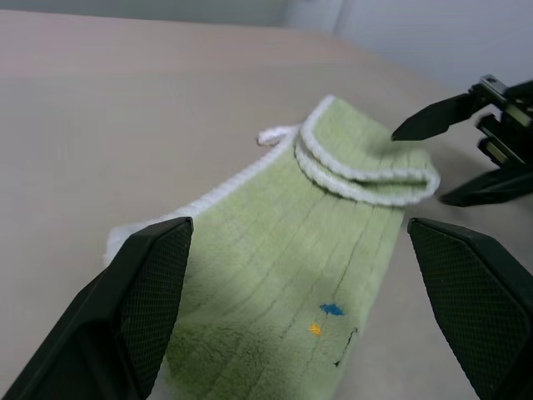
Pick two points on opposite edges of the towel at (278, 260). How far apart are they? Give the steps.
True span: about 13.3 cm
Opposite edges: (227, 181), (345, 363)
Apparent span = sqrt((345 - 227)^2 + (363 - 181)^2) = 217 px
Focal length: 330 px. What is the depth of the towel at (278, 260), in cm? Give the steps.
Distance = focal length * true span / apparent span = 330 * 13.3 / 217 = 20.2 cm
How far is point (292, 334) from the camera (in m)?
0.155
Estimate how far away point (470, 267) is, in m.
0.073
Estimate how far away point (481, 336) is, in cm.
6.8
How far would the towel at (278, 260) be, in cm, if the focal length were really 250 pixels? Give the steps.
Distance = focal length * true span / apparent span = 250 * 13.3 / 217 = 15.3 cm
